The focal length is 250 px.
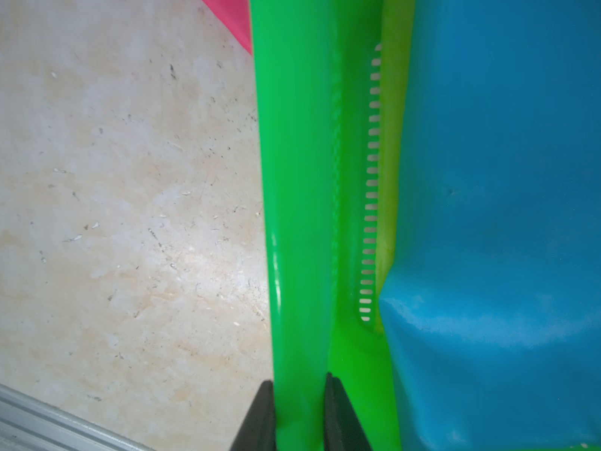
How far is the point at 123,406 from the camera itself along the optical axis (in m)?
0.26

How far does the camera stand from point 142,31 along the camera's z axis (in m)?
0.18

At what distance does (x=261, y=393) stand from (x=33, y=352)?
1.046ft

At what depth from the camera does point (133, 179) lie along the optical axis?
0.656 feet

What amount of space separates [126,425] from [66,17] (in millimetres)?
345

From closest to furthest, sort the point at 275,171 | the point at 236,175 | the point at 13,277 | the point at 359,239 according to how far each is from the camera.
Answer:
1. the point at 275,171
2. the point at 359,239
3. the point at 236,175
4. the point at 13,277

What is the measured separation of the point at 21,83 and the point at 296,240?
0.860ft

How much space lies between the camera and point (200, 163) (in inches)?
7.54

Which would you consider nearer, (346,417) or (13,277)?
(346,417)

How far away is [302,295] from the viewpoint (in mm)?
71

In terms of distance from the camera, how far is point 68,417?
0.868ft

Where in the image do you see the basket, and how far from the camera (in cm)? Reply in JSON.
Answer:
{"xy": [296, 186], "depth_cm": 6.5}

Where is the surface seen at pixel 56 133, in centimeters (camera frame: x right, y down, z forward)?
(-18.8, -6.6, 19.8)

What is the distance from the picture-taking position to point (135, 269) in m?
0.22

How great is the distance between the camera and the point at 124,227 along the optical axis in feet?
0.69

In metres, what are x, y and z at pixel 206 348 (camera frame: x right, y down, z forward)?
(-0.088, 0.107, 0.230)

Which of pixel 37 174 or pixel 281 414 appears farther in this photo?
pixel 37 174

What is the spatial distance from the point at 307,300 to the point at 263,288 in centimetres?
14.4
